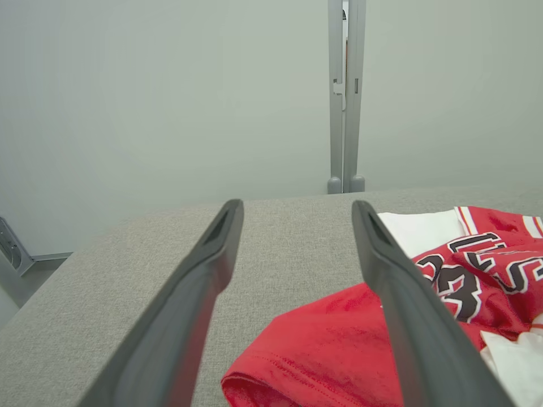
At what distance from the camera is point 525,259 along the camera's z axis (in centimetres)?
20.0

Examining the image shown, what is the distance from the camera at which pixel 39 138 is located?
71.9cm

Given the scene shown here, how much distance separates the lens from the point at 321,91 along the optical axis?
0.660 meters

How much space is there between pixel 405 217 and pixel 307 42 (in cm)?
46.6

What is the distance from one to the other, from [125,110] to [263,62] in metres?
0.356

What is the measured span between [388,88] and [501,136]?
36.6 centimetres

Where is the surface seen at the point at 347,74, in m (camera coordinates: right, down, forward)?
(0.182, -0.308, 0.639)

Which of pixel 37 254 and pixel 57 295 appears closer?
pixel 57 295

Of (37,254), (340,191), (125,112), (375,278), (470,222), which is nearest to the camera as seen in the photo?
(375,278)

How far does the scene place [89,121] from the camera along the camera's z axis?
69.8 centimetres

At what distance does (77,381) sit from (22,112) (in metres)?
0.731

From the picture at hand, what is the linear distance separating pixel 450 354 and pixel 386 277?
0.083ft

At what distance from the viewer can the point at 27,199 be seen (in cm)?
81.0

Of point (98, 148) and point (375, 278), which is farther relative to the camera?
point (98, 148)

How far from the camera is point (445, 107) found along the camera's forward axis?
2.193 ft

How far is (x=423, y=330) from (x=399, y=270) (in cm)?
1.8

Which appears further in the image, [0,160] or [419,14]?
[0,160]

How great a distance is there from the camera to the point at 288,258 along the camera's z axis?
32.9 cm

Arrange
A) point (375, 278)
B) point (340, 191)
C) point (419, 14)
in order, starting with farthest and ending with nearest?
1. point (340, 191)
2. point (419, 14)
3. point (375, 278)

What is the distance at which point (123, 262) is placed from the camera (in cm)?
37.2

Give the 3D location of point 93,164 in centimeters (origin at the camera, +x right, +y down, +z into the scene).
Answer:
(-47.6, -10.5, 75.8)

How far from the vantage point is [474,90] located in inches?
25.38

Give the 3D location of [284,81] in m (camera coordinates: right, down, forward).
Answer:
(0.032, -0.292, 0.650)
